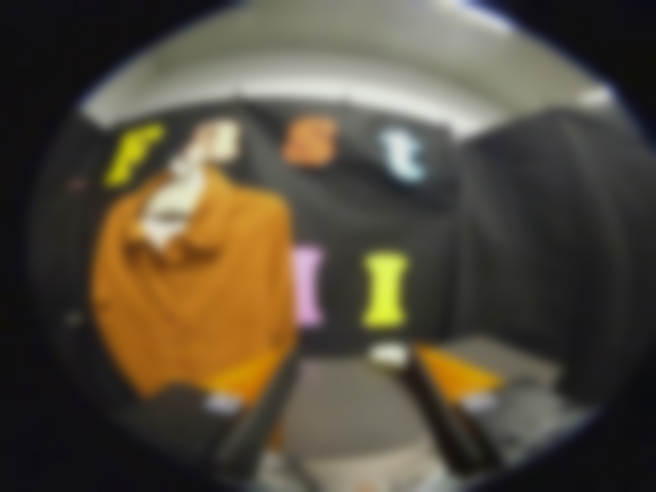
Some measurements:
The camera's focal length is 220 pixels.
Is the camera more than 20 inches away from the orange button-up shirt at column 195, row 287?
no
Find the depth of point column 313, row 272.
about 30.4 inches
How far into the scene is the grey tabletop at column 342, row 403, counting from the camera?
about 10.9 inches
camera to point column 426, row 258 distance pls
about 35.1 inches
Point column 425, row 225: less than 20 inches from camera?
no
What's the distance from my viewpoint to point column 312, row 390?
about 12.4 inches
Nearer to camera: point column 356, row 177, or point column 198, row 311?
point column 198, row 311
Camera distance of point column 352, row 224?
about 32.4 inches
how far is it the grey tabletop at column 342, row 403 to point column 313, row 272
about 21.0 inches
